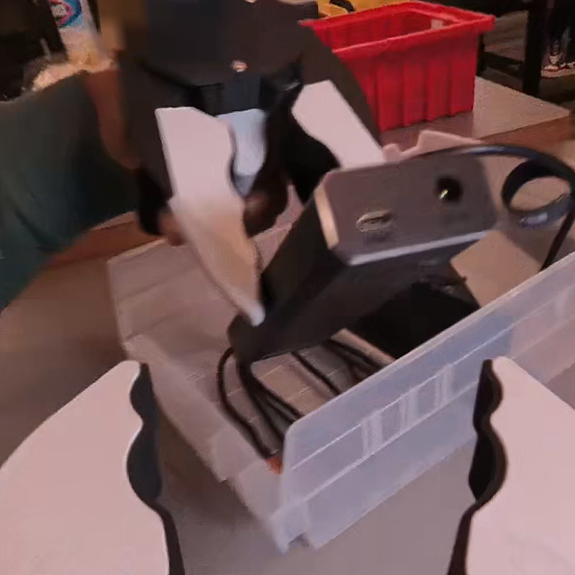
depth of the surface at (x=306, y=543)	11 inches
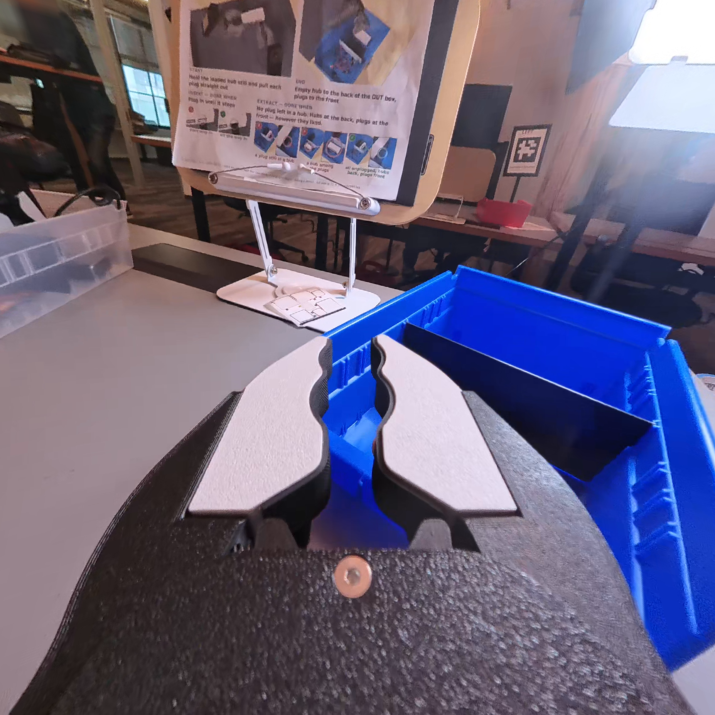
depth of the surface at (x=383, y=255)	127 inches
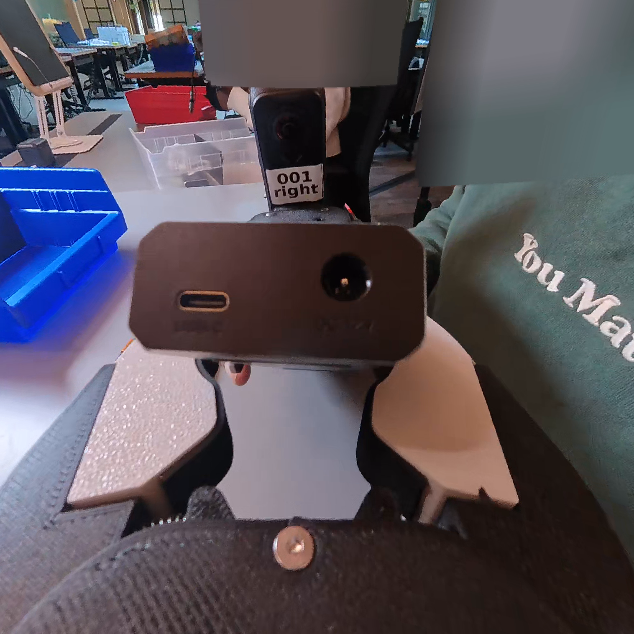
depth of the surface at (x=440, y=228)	13 inches
